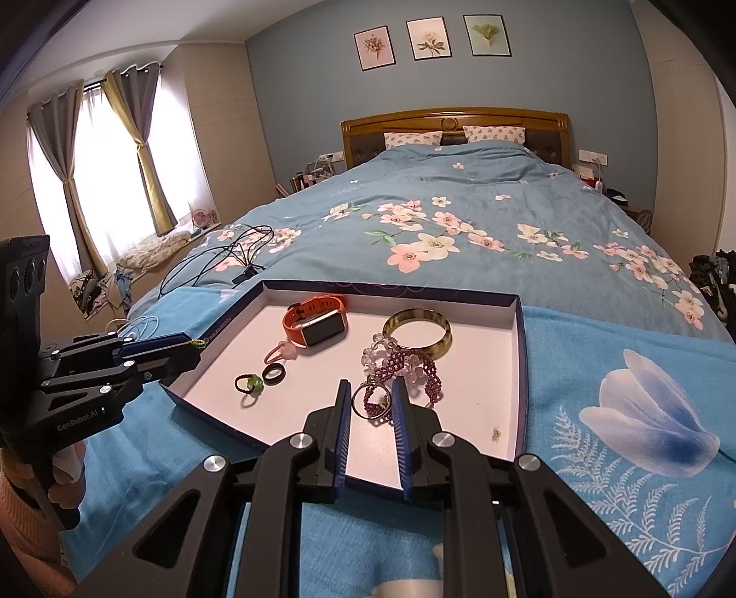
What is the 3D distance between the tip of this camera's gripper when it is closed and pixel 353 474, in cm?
7.3

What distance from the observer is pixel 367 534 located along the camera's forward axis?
12.9cm

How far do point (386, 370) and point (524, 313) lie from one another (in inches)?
5.85

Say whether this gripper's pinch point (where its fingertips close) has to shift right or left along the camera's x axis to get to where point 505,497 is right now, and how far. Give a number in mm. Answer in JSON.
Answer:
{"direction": "right", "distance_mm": 38}

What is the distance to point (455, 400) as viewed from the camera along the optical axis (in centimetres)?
19.6

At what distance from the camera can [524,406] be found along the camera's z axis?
0.151 meters

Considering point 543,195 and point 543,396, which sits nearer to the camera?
point 543,396

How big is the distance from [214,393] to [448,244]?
0.484 m

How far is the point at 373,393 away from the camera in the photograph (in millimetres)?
214

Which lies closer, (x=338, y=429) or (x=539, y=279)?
(x=338, y=429)

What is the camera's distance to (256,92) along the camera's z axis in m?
2.034

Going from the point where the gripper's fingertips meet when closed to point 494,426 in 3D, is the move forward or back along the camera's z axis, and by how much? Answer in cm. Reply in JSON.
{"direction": "forward", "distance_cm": 4.2}

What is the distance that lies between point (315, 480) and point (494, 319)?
0.752 ft

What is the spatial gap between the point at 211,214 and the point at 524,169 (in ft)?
8.174

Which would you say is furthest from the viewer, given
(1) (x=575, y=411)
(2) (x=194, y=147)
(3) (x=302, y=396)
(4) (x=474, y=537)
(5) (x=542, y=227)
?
(2) (x=194, y=147)

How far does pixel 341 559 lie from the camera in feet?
0.384

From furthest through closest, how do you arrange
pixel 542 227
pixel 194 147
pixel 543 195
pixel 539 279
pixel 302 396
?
pixel 194 147 → pixel 543 195 → pixel 542 227 → pixel 539 279 → pixel 302 396

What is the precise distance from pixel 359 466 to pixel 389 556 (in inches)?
2.56

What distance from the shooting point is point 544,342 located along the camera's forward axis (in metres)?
0.216

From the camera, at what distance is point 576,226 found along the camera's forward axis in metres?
0.648

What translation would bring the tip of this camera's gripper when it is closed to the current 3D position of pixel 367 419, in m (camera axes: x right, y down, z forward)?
(-0.003, 0.036, 0.067)

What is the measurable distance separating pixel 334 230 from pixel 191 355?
1.785ft

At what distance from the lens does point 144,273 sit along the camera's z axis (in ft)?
5.260

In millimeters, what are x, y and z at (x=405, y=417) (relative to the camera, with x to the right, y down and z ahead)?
(13, 35, 94)

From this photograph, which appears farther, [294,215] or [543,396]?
[294,215]

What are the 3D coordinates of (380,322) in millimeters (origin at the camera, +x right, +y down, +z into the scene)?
(11, 4, 284)

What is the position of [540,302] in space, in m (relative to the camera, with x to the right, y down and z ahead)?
(0.261, -0.025, 0.375)
